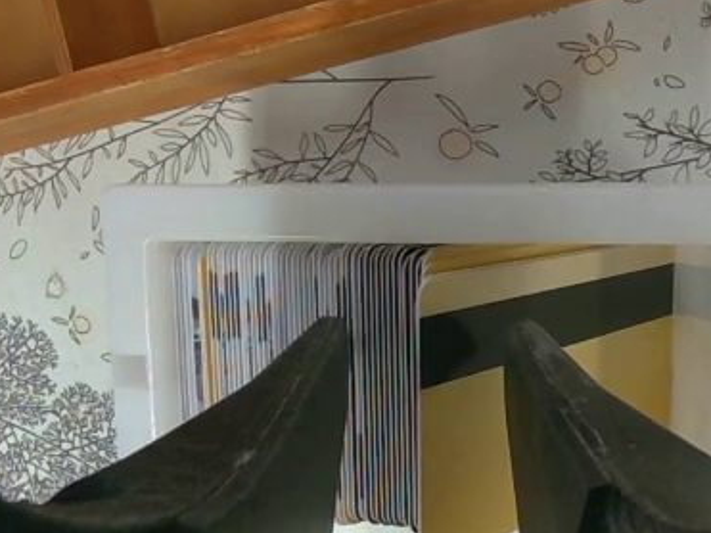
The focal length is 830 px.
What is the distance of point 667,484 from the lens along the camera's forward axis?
0.244 feet

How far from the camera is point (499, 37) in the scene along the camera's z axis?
0.207 meters

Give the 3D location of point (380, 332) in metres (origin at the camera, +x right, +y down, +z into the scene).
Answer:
(0.005, 0.012, 0.148)

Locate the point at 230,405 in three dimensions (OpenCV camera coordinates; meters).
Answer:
(-0.015, 0.017, 0.103)

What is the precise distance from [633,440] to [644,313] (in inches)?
4.00

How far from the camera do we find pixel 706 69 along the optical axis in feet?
0.638

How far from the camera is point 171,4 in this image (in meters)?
0.225

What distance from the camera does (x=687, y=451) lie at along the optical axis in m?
0.085

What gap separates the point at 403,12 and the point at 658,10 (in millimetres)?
72

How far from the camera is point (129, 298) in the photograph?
0.520 feet

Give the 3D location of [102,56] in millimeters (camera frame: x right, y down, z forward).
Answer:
(-59, -50, 199)

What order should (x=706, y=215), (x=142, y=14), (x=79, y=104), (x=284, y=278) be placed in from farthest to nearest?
(x=142, y=14), (x=79, y=104), (x=284, y=278), (x=706, y=215)

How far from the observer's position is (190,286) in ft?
0.520

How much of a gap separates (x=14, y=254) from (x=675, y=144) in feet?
0.626

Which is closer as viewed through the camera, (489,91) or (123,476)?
(123,476)

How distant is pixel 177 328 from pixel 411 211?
0.166ft

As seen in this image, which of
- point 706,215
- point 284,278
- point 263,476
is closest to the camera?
point 263,476

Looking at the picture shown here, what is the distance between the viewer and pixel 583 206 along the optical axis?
0.135 meters

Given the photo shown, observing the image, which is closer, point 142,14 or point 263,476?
point 263,476

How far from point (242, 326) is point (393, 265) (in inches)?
1.27

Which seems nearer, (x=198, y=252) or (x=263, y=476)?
(x=263, y=476)

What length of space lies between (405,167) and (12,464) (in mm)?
155

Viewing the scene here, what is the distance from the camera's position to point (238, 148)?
0.757ft
